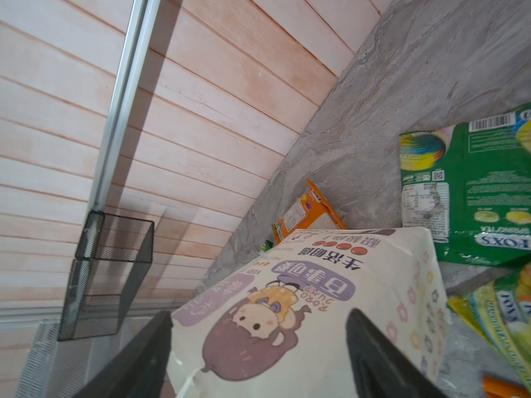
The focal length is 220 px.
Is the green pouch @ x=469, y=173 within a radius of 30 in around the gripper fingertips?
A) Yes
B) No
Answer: A
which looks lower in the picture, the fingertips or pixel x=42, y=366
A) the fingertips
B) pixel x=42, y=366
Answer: B
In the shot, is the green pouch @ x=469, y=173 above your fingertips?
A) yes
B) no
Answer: A
